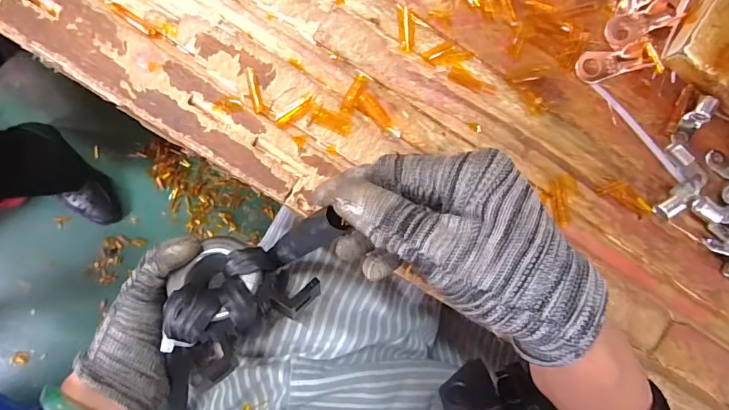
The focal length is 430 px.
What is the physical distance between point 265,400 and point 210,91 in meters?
0.246

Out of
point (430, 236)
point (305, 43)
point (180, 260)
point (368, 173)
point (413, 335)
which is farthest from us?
point (413, 335)

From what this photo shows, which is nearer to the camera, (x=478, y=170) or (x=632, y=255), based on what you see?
(x=478, y=170)

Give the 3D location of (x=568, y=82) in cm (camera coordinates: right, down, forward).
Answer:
(12.1, -7.3, 25.3)

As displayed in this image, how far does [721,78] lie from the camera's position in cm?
24.2

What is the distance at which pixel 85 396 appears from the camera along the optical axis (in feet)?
0.885

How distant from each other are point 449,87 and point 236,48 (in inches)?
4.78

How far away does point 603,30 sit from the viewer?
0.835 ft

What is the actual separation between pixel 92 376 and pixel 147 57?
0.201 m

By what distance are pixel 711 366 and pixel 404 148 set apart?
0.722ft

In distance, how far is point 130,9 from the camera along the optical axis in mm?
232

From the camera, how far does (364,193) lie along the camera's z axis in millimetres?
179

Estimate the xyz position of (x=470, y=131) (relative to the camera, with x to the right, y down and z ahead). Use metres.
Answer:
(0.061, -0.042, 0.246)

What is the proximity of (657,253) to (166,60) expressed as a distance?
29.9 cm

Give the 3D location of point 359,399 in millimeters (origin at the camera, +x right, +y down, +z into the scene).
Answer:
(-4, 156, 342)

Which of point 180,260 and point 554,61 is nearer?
point 554,61

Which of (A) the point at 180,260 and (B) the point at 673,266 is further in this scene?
(A) the point at 180,260

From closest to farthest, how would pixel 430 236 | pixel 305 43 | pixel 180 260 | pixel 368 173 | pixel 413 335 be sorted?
pixel 430 236, pixel 368 173, pixel 305 43, pixel 180 260, pixel 413 335

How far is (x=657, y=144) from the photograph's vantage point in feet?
0.826

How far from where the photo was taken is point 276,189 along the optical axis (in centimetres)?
23.3

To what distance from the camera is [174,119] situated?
230mm

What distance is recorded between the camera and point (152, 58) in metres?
0.230

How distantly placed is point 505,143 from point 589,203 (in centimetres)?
6.1
